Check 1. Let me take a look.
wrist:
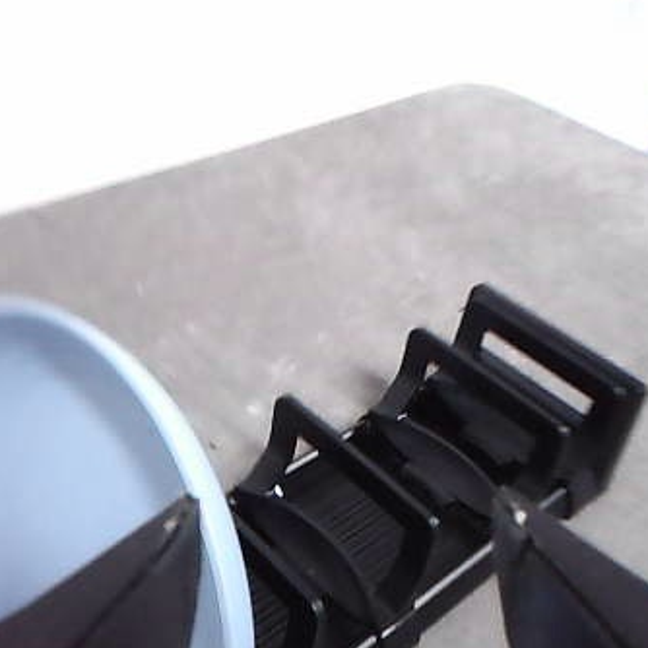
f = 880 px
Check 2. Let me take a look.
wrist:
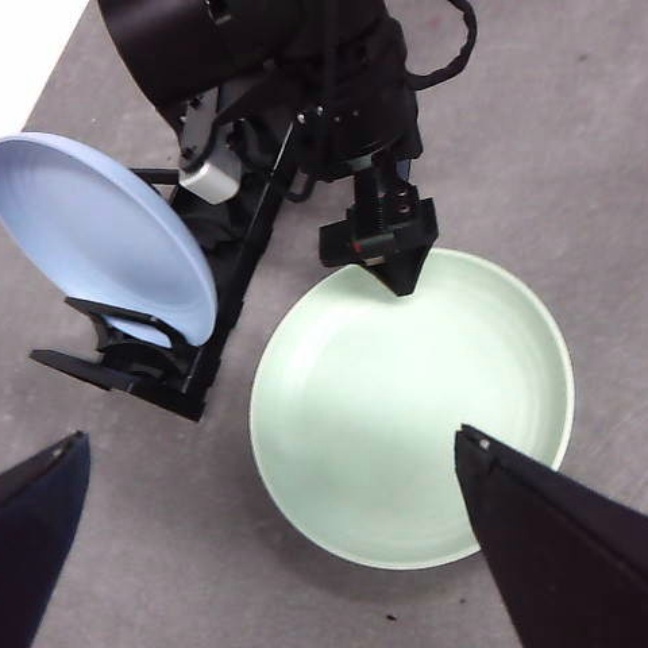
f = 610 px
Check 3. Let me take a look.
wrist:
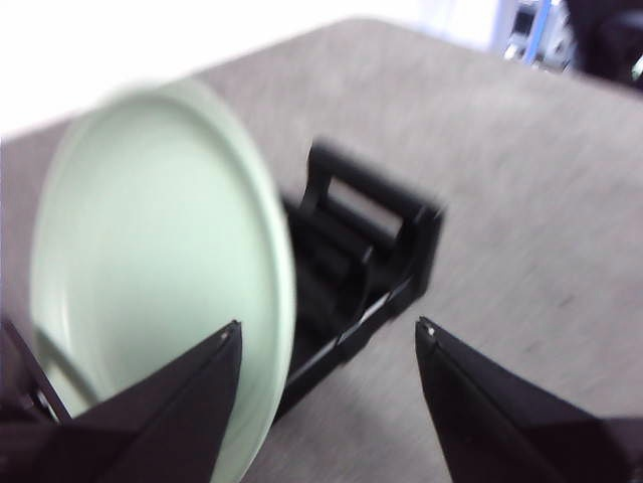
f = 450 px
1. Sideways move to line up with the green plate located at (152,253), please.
Left 9.1 cm
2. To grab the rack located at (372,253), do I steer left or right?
Right
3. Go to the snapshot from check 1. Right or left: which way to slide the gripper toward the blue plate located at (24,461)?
Left
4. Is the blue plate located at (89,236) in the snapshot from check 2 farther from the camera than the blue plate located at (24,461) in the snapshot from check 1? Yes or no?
Yes
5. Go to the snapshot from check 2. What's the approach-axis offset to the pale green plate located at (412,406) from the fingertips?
About 22.6 cm
